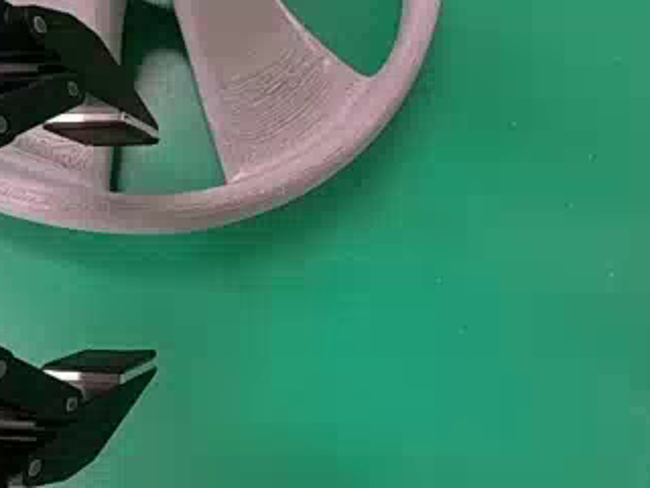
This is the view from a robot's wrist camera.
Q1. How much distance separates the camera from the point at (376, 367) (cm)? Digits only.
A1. 24.6

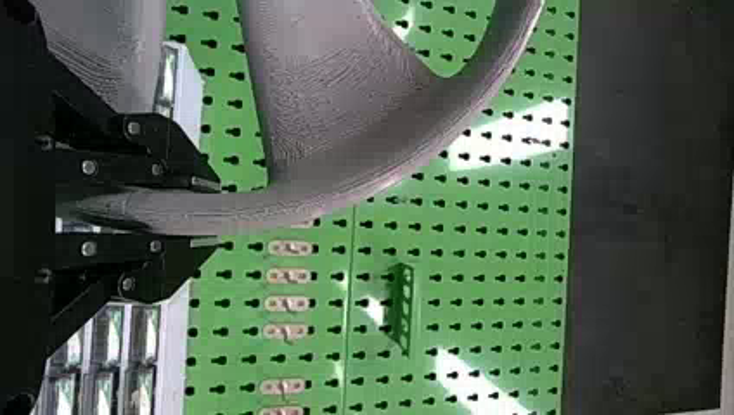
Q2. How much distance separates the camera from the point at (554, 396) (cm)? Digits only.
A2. 80.4

